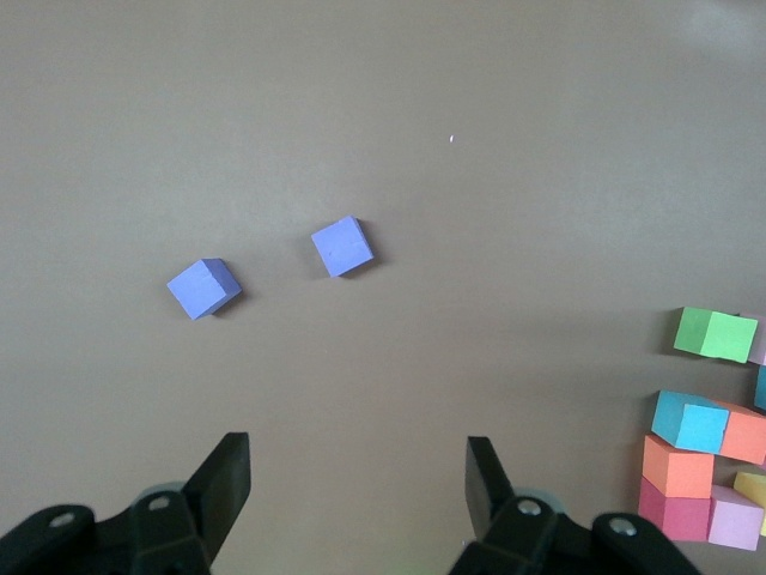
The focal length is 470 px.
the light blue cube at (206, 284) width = 7.7 centimeters
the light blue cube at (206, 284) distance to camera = 61.0 centimeters
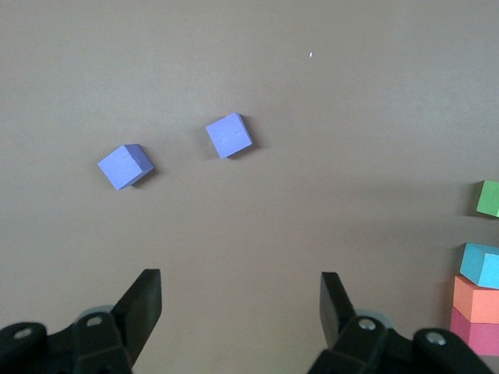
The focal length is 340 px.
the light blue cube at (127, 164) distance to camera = 60.0 centimeters
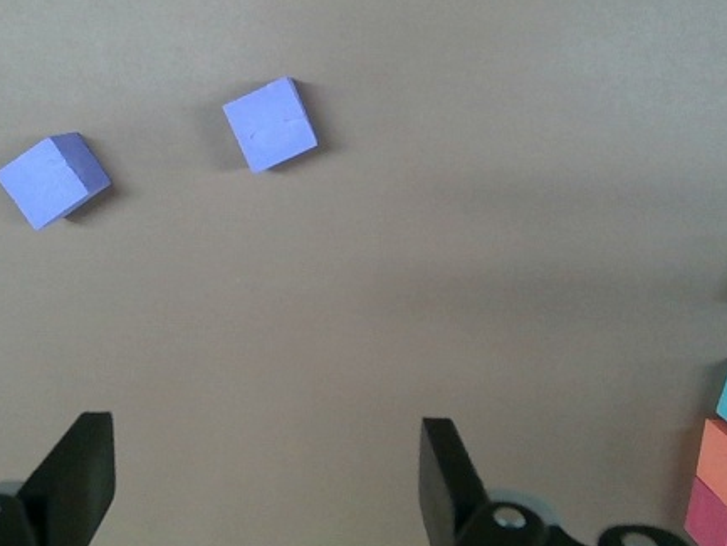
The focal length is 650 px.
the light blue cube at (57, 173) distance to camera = 54.9 centimeters
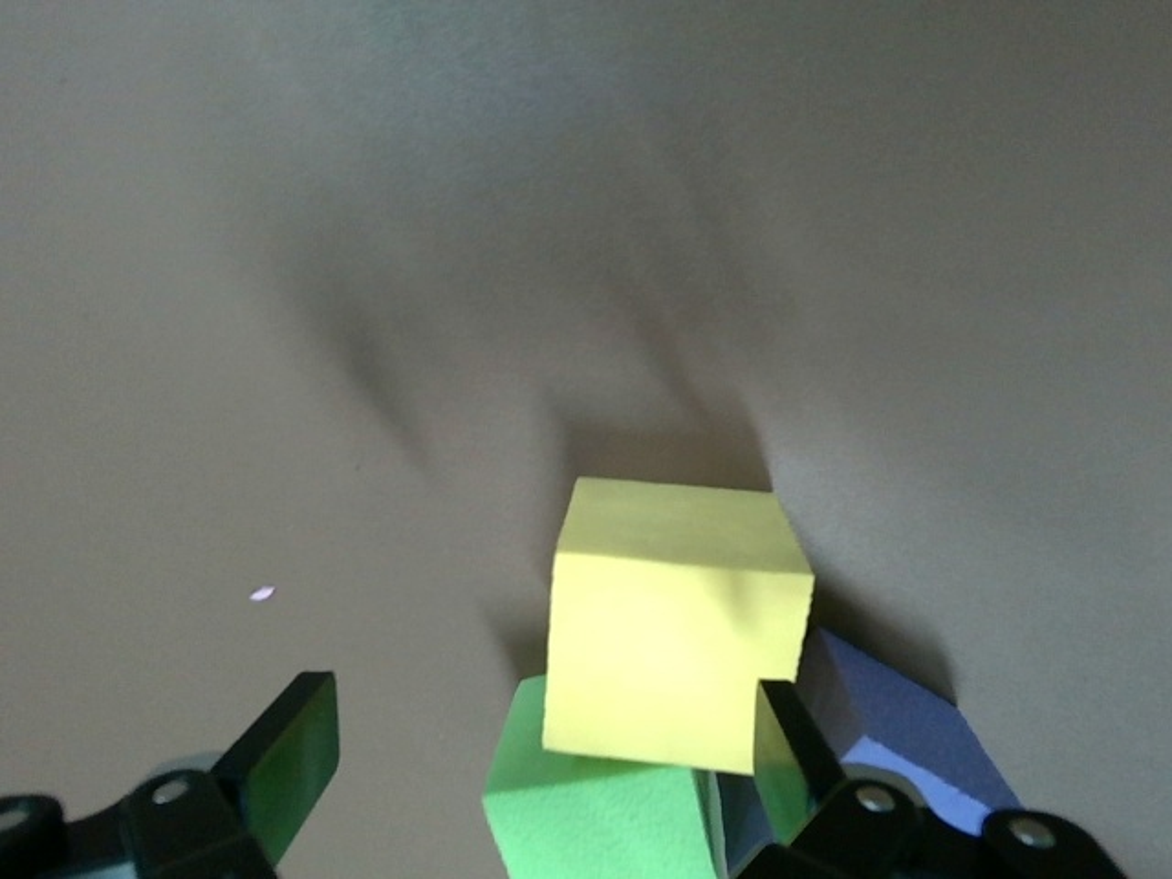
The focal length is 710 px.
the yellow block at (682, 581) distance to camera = 17.7 centimeters
